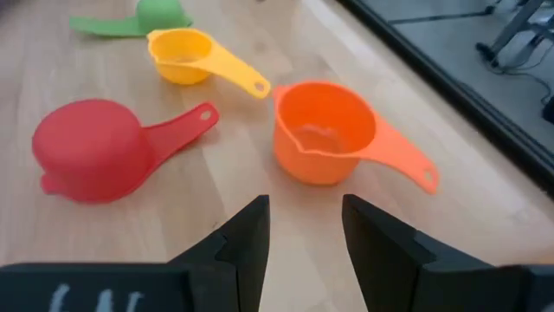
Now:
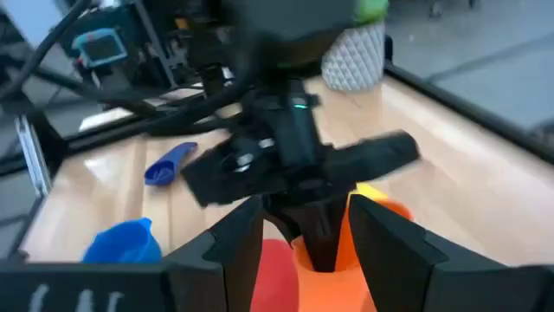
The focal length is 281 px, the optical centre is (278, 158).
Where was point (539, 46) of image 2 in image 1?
[444, 20]
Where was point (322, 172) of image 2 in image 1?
moved
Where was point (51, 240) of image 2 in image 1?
out of view
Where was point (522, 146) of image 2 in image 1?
[412, 65]
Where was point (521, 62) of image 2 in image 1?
[428, 31]
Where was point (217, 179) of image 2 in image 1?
moved
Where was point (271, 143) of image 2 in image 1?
moved
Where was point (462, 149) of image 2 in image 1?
[360, 57]
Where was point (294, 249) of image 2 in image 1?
moved
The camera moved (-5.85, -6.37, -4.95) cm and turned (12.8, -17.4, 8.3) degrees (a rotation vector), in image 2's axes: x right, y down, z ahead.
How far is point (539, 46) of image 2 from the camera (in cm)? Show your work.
Match in image 1: (444, 20)
Lens distortion: small
Without the rotation = (444, 20) rotated by (-12.8, 17.4, -8.3) degrees = (538, 37)
Shift in y = 37 - 46 = -9 px, too small to triangulate
Depth by eye ≈ 221.9 cm
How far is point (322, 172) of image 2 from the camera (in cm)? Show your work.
Match in image 1: it moved, so can't triangulate
Depth by eye ≈ 16.1 cm
